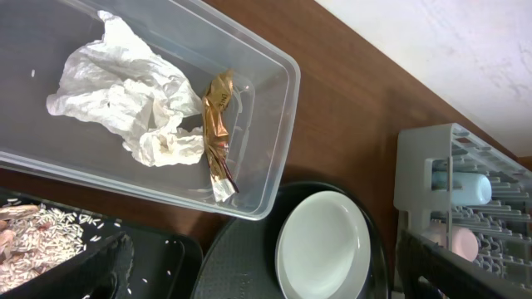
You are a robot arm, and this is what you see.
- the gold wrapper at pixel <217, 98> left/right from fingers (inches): left: 2
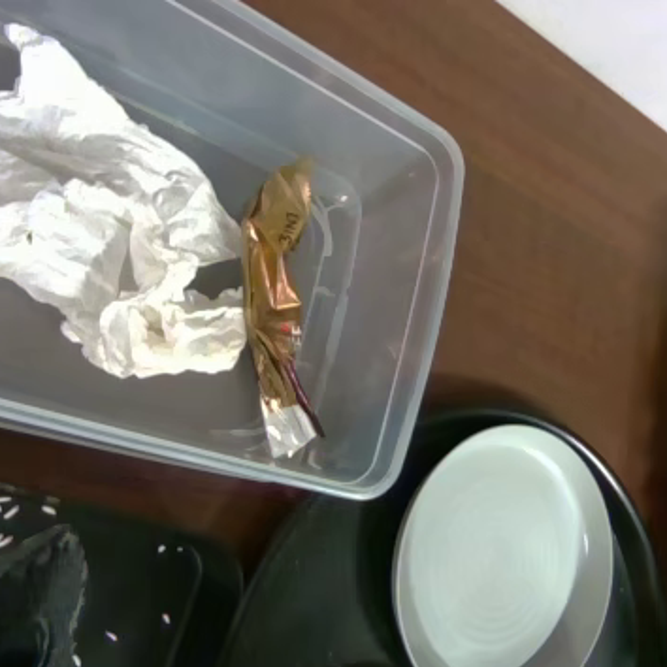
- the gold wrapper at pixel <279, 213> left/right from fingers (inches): left: 2
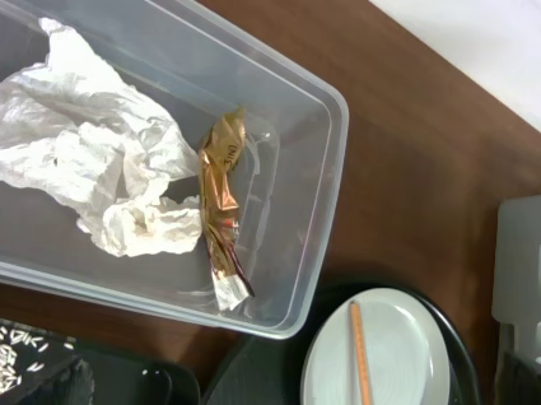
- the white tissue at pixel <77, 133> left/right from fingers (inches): left: 6
